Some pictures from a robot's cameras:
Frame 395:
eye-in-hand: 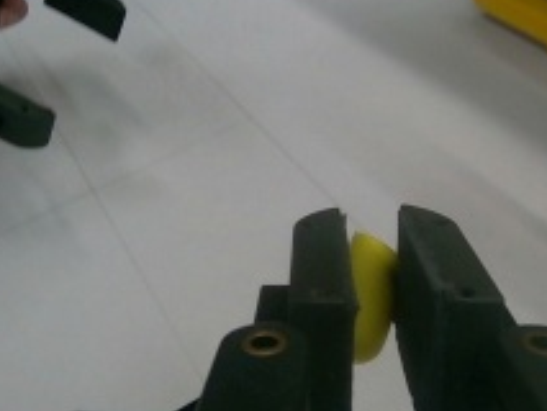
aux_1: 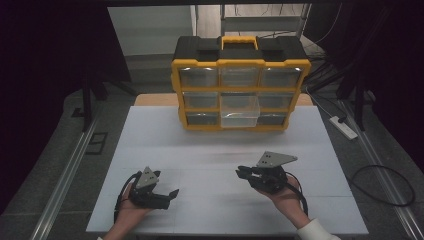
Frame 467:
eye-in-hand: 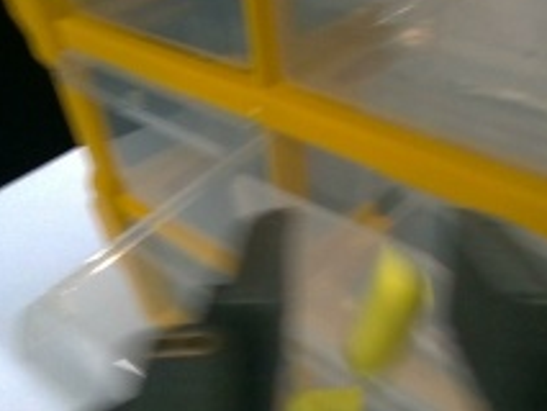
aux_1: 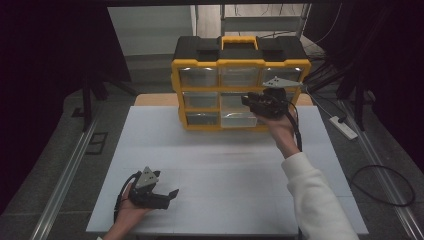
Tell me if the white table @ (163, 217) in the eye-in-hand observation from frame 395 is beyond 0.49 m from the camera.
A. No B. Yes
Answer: A.
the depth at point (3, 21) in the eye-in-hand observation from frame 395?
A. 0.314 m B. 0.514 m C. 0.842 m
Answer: A.
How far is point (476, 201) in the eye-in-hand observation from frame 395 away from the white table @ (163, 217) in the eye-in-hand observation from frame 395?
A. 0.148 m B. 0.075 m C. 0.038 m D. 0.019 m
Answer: A.
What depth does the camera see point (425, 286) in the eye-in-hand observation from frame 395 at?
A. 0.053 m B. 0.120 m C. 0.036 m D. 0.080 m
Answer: D.
